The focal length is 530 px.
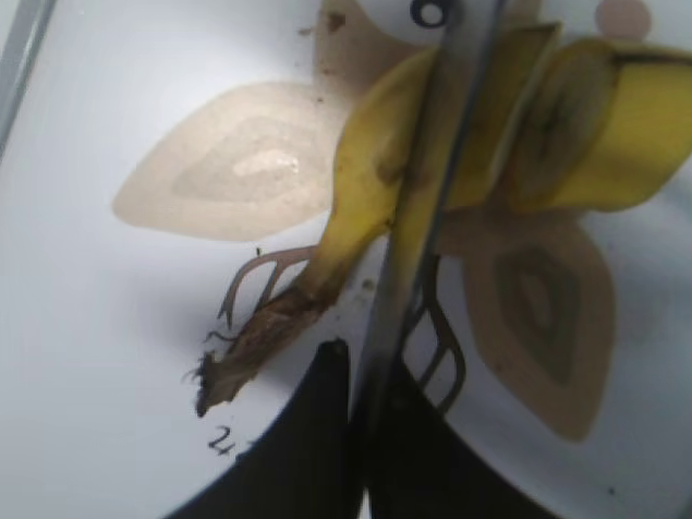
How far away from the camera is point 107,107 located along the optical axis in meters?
0.130

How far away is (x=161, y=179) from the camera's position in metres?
0.134

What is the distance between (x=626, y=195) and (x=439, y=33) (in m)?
0.055

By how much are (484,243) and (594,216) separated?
1.09 inches

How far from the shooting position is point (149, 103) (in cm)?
12.9

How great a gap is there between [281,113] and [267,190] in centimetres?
1.9

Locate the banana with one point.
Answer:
[476, 139]

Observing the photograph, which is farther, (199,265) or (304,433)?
(199,265)

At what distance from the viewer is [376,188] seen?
0.118 m

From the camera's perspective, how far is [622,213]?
13.3 cm

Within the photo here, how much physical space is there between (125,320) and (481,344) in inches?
3.74

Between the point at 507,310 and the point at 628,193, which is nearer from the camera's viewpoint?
the point at 628,193

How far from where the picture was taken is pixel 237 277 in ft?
0.460

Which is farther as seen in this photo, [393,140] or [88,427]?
[88,427]

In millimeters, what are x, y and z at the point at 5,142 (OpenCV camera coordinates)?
(-84, -29, 133)

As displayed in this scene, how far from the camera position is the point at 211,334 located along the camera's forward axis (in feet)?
0.474

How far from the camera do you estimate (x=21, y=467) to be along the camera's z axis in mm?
158

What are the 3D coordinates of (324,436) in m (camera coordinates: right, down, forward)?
(-0.003, 0.026, 0.081)
